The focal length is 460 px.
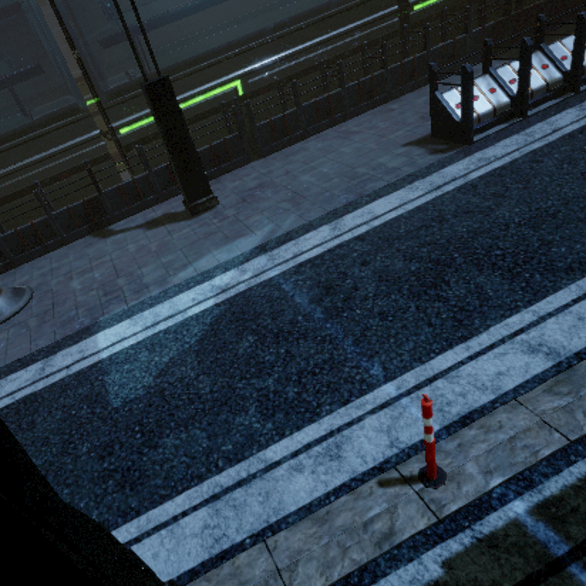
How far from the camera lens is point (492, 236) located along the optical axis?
20.8 ft

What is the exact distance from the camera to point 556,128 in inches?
335

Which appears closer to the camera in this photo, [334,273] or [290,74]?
[334,273]

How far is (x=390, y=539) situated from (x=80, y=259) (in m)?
8.26

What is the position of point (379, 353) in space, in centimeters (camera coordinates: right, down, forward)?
(91, 68, 501)

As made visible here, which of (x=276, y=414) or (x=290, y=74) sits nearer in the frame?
(x=276, y=414)

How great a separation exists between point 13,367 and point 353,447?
17.7ft

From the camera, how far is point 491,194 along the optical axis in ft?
23.8

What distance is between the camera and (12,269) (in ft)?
32.1

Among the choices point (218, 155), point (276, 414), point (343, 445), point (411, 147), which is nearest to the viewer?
point (343, 445)

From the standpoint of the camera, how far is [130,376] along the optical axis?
5.68 metres

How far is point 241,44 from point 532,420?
529 inches

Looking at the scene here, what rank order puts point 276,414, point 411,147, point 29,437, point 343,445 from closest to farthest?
point 343,445
point 276,414
point 29,437
point 411,147

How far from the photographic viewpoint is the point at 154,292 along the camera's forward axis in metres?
7.33

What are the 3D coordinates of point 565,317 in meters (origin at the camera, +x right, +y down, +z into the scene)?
(2.70, 0.28, 4.85)

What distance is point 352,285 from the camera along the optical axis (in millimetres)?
6181

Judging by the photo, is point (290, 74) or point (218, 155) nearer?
point (218, 155)

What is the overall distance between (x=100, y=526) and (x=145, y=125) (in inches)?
415

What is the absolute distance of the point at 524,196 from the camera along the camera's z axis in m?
6.95

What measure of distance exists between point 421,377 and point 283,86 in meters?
9.14

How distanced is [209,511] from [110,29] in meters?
17.8

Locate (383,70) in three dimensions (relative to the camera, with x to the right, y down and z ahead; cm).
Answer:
(209, -527, 1188)

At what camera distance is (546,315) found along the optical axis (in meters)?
4.93
